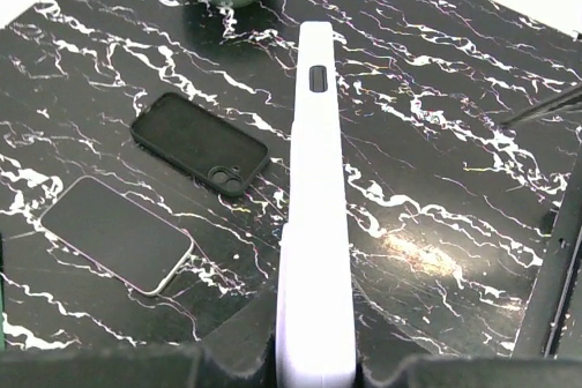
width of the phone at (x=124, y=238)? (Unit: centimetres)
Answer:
Close to 7.0 cm.
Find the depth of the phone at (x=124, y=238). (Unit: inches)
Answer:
Somewhere near 17.6 in.
